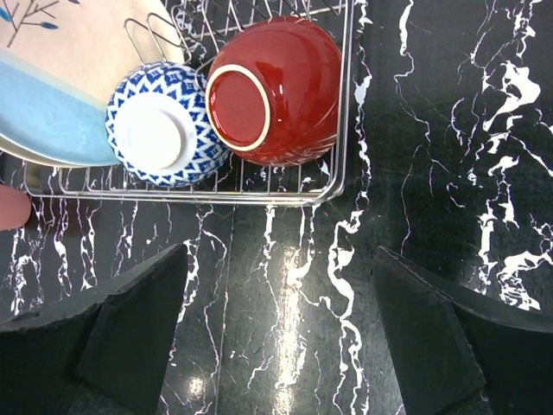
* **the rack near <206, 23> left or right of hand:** Left
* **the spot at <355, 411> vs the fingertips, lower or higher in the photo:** Lower
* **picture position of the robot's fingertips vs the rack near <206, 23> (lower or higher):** Lower
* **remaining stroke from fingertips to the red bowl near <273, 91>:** 12 cm
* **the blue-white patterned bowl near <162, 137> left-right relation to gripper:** Left
